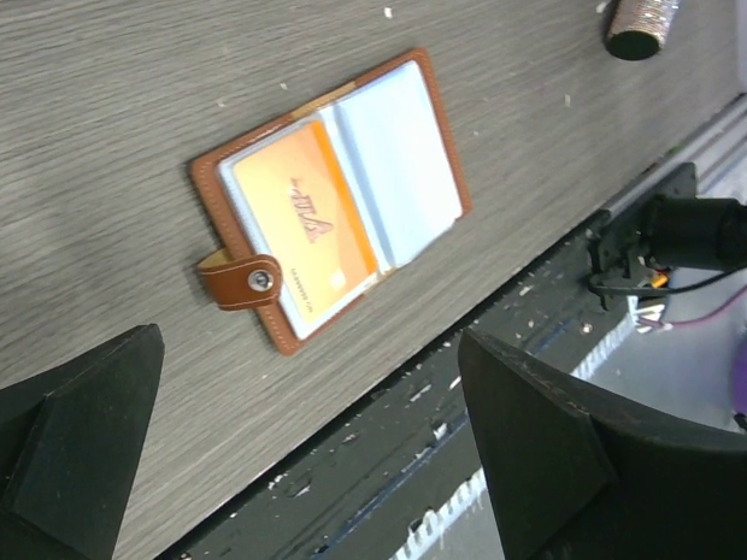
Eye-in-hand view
### A case fits the orange card near (290, 181) snugly. Would there be room to spare if the card holder near (334, 193) were put in it instead?
No.

### If each were laid down on its own shelf, which would need the longer shelf, the card holder near (334, 193) or the orange card near (290, 181)?
The card holder.

